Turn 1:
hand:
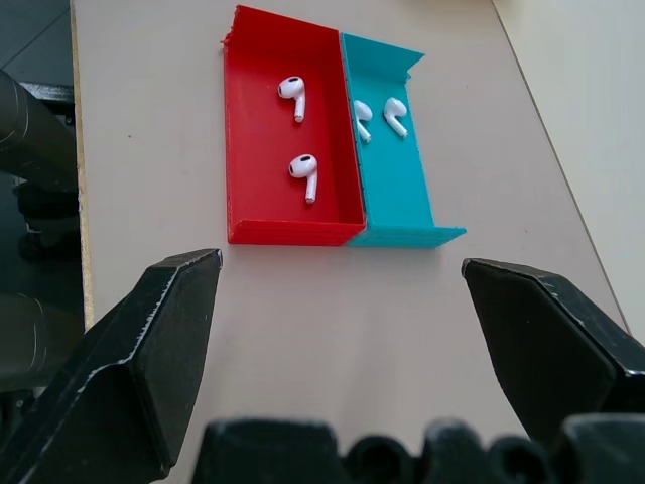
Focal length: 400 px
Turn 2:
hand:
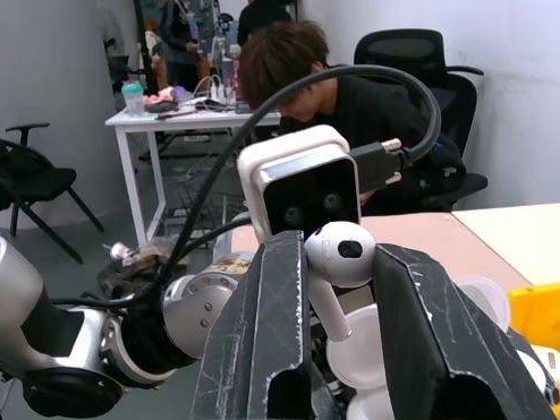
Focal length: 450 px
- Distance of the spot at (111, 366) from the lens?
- Looks like 12.1 inches.
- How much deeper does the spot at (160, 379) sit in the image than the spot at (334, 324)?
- Roughly 7.2 inches.
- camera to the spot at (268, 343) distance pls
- Close to 2.4 inches.
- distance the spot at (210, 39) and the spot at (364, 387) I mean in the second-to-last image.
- 9.7 inches or so.
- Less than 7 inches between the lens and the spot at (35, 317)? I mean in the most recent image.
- No.
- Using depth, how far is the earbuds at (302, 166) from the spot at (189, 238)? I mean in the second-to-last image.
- Around 3.2 inches, point to point.
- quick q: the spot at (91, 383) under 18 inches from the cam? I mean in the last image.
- Yes.
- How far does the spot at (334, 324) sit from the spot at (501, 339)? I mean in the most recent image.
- 2.8 inches or so.
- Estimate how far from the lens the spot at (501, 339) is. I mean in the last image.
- Roughly 2.5 inches from the viewpoint.
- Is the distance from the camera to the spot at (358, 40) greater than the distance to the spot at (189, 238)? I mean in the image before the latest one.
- Yes.
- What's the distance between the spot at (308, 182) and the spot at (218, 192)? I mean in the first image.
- Best guess: 2.2 inches.
